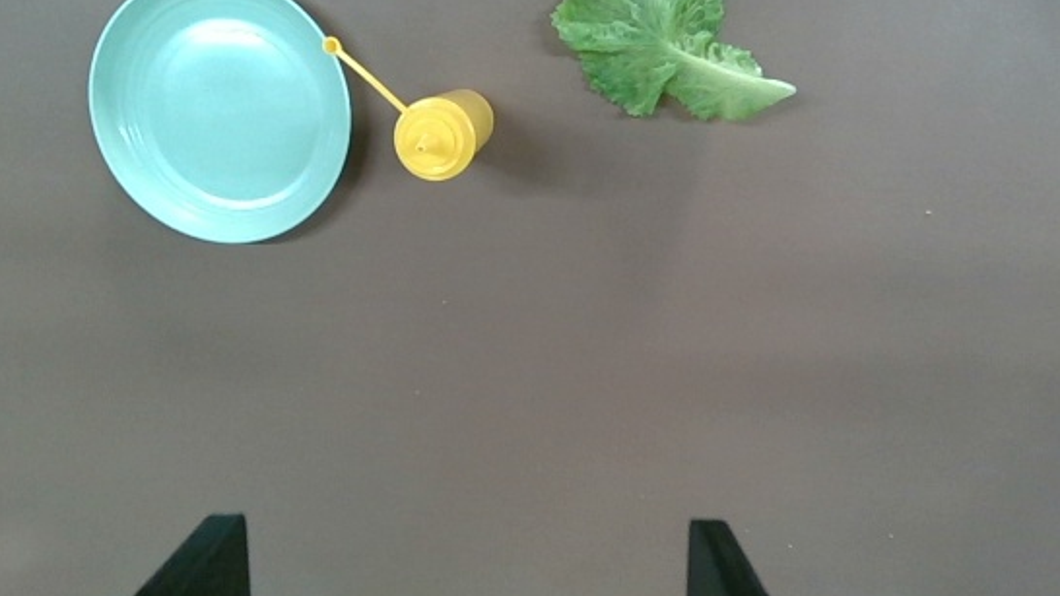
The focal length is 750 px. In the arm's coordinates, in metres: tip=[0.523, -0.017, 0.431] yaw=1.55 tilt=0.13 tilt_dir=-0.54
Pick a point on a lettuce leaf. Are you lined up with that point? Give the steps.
Lettuce leaf: at (639, 16)
Spot straight below the gripper: (540, 216)
Gap right in the picture ≈ 0.071 m
Gap up in the picture ≈ 0.146 m
Picture right, in the arm's axes = (cos(yaw), sin(yaw)) = (cos(1.55), sin(1.55)) = (0.021, 1.000)
Picture up, in the arm's axes = (-sin(yaw), cos(yaw)) = (-1.000, 0.021)
Move = gap right × picture right + gap up × picture up = 0.071 × (0.021, 1.000) + 0.146 × (-1.000, 0.021) = (-0.145, 0.074) m
Target = tip + move = (0.523, -0.017) + (-0.145, 0.074) = (0.378, 0.057) m
Distance to move = √((-0.145)² + 0.074²) = 0.163 m
Lined up (within 0.02 m)? 0.163 ≥ 0.02, so no
